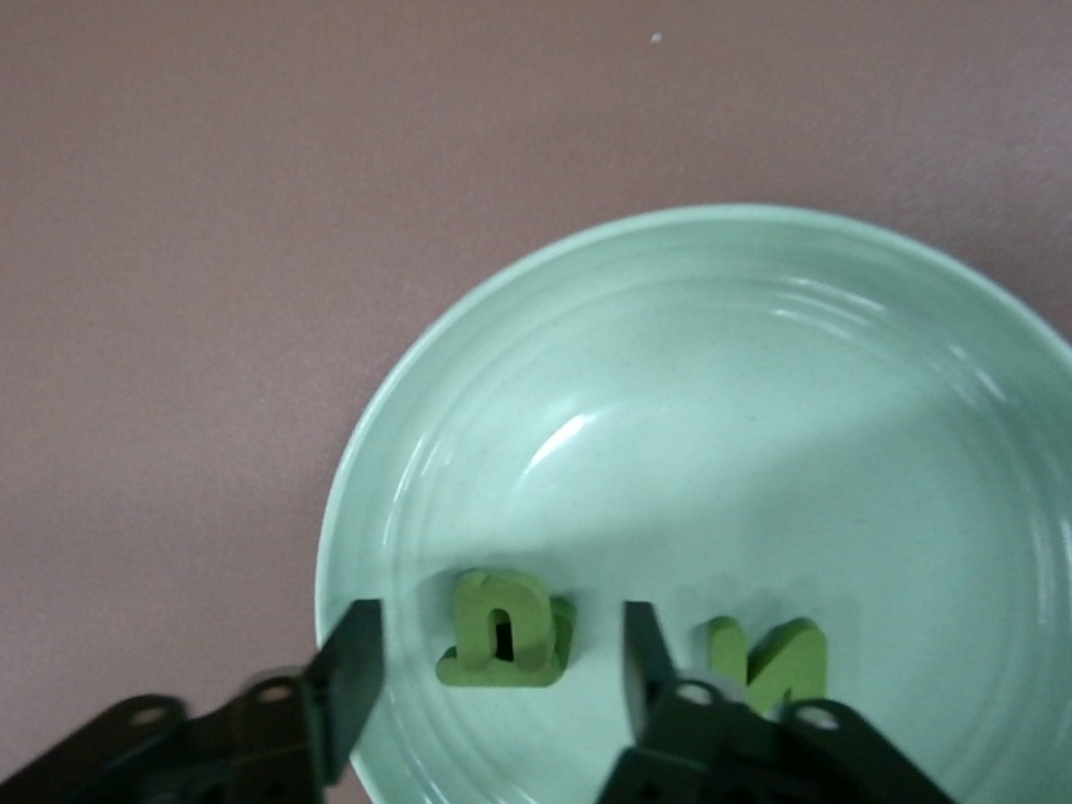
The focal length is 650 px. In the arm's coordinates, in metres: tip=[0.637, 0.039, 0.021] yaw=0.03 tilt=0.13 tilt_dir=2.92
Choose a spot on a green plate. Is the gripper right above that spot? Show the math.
Green plate: at (871, 369)
Spot straight below the gripper: (502, 651)
Error right in the picture ~ 0.093 m
Error up in the picture ~ 0.071 m
Picture right, in the arm's axes = (cos(yaw), sin(yaw)) = (cos(0.03), sin(0.03)) = (1.000, 0.030)
Picture up, in the arm's axes = (-sin(yaw), cos(yaw)) = (-0.030, 1.000)
Move = error right * picture right + error up * picture up = 0.093 * (1.000, 0.030) + 0.071 * (-0.030, 1.000) = (0.091, 0.074) m
New position = tip + move = (0.637, 0.039) + (0.091, 0.074) = (0.728, 0.113) m
Distance to move = sqrt(0.091**2 + 0.074**2) = 0.117 m
Lined up (within 0.02 m)? 0.117 >= 0.02, so no
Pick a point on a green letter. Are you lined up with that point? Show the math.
Green letter: at (505, 630)
Spot straight below the gripper: (502, 651)
Error right in the picture ~ 0.000 m
Error up in the picture ~ 0.004 m
Picture right, in the arm's axes = (cos(yaw), sin(yaw)) = (cos(0.03), sin(0.03)) = (1.000, 0.030)
Picture up, in the arm's axes = (-sin(yaw), cos(yaw)) = (-0.030, 1.000)
Move = error right * picture right + error up * picture up = 0.000 * (1.000, 0.030) + 0.004 * (-0.030, 1.000) = (0.000, 0.004) m
New position = tip + move = (0.637, 0.039) + (0.000, 0.004) = (0.637, 0.043) m
Distance to move = sqrt(0.000**2 + 0.004**2) = 0.004 m
Lined up (within 0.02 m)? 0.004 < 0.02, so yes
